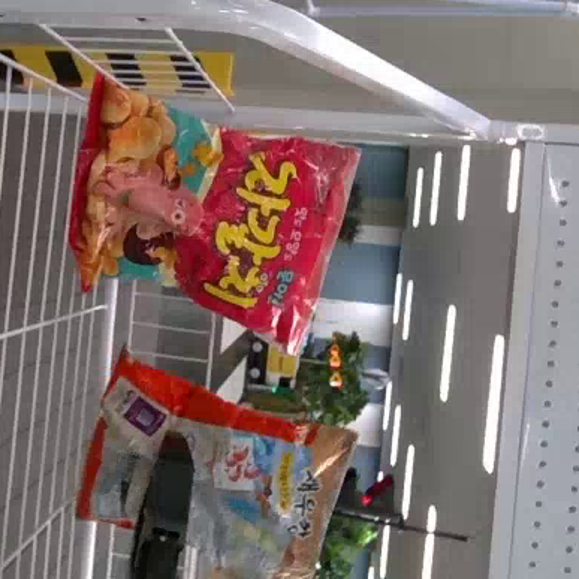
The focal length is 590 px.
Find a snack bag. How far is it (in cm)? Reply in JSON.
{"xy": [223, 214], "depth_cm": 44.0}
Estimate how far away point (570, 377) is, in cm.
46.0
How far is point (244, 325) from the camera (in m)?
0.474
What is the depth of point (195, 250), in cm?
44.3
